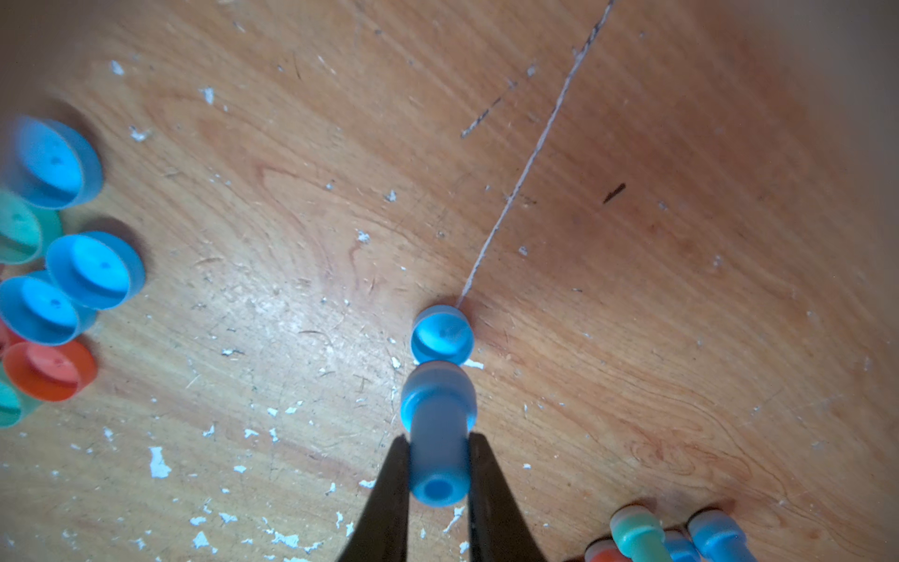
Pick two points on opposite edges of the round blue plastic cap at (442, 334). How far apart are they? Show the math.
True size ≈ 2.5 cm
Edge pixels: (411, 334), (473, 335)
Size in pixels = sqrt((473 - 411)^2 + (335 - 334)^2) = 62 px
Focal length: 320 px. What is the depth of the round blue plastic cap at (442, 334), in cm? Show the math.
Distance = focal length * true size / size in pixels = 320 * 2.5 / 62 = 12.9 cm
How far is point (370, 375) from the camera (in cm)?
14.2
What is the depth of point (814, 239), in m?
0.132
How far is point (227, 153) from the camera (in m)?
0.109
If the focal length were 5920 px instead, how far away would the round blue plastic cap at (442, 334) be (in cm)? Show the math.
Distance = focal length * true size / size in pixels = 5920 * 2.5 / 62 = 238.7 cm
